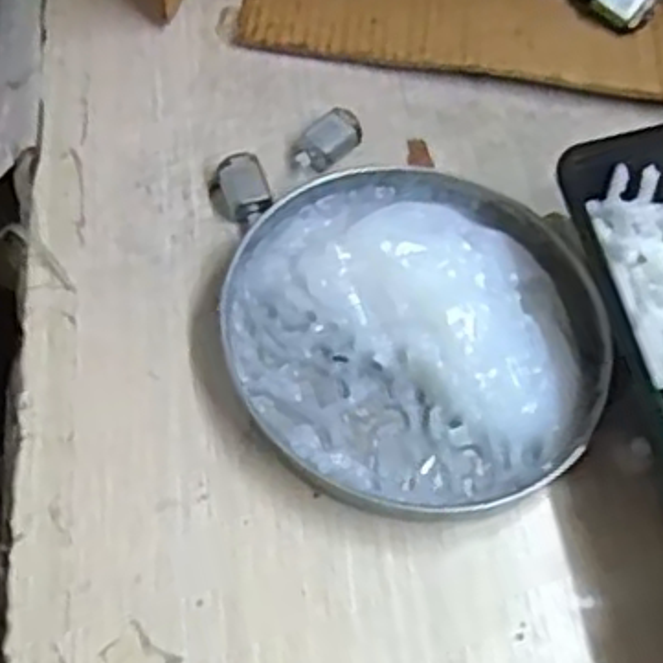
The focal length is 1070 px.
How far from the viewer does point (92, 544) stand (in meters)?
0.375

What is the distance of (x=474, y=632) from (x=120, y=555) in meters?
0.121

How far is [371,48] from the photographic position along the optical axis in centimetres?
49.3

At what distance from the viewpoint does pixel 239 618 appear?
1.209 ft

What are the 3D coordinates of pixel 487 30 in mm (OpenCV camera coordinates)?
(73, -142, 498)

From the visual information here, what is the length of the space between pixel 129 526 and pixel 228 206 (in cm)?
13.5

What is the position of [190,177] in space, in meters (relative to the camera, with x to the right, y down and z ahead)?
(-0.061, -0.066, 0.451)

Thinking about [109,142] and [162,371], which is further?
[109,142]

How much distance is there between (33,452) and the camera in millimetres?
388

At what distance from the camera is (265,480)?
0.396 m

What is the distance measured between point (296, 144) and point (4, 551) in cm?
20.3

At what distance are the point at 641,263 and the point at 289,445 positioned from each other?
15.0 cm

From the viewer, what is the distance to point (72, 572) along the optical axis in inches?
14.56

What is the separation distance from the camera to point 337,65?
1.615 ft

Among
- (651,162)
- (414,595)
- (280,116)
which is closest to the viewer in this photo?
(414,595)

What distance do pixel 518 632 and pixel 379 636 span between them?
4.7 cm

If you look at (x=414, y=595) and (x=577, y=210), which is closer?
(x=414, y=595)

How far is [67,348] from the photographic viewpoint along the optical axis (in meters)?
0.410

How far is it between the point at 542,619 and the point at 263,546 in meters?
0.096

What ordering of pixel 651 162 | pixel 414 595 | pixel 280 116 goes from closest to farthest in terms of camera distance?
pixel 414 595, pixel 651 162, pixel 280 116

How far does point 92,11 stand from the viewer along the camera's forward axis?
1.610 ft

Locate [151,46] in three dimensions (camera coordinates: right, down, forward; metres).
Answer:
(-0.084, -0.133, 0.484)
